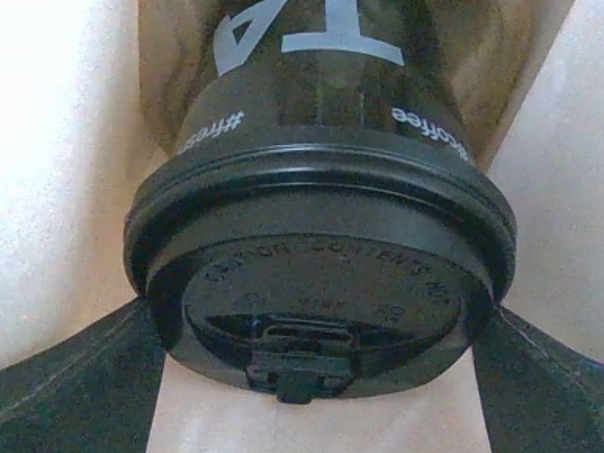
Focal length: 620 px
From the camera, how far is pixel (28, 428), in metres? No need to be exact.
0.08 metres.

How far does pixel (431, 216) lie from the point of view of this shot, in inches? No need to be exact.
5 inches.

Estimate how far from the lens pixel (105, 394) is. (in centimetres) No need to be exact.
11 centimetres.

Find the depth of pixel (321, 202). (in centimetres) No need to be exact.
11 centimetres.

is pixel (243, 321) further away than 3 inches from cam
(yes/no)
Yes.

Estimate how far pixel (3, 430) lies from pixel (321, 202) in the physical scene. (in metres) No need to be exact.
0.06 metres.

